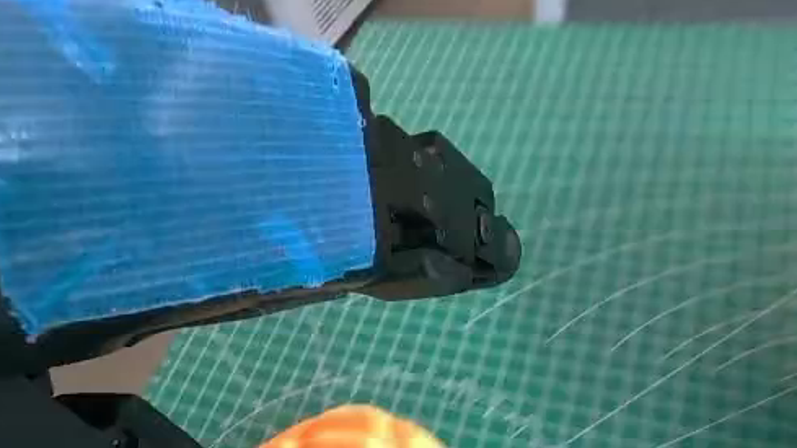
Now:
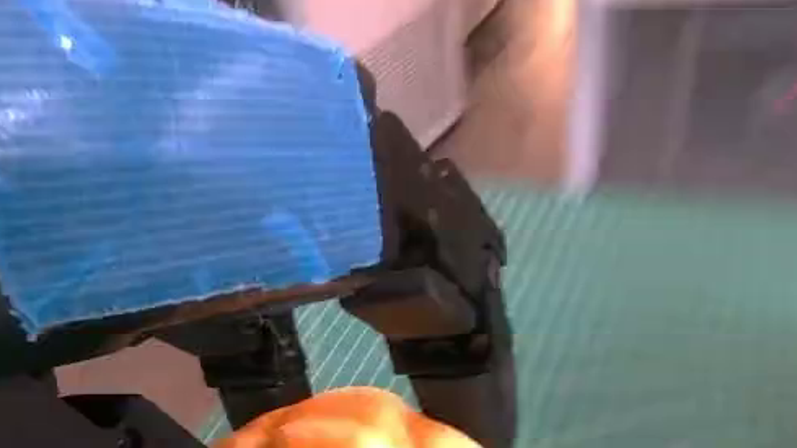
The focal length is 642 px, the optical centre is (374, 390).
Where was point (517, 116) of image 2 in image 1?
out of view
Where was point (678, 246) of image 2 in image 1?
[647, 84]
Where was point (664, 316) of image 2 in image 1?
[633, 157]
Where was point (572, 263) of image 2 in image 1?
[543, 111]
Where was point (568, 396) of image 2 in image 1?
[543, 244]
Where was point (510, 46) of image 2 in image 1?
out of view
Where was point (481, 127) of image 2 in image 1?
out of view
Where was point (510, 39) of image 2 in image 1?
out of view
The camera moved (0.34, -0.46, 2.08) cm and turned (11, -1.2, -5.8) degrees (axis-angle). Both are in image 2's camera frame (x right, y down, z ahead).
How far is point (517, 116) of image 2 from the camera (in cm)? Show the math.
Same point in image 1: out of view, so can't triangulate
Depth by eye ≈ 170.9 cm
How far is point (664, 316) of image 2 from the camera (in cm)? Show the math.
Same point in image 1: (633, 157)
Lens distortion: small
With the camera's turn undone = (633, 157) rotated by (-11, 1.2, 5.8) degrees = (652, 314)
Disparity in x = 652 − 664 = -12 px
Pixels from centre = 652 − 374 = 278 px
Depth = (focal length × move right − pixels from centre × move ahead) ÷ disparity = (642 × 0.34 − 278 × 2.08) ÷ (-12) = (218.28 − 578.24) ÷ (-12) = -359.96 ÷ (-12) = 30.0 cm
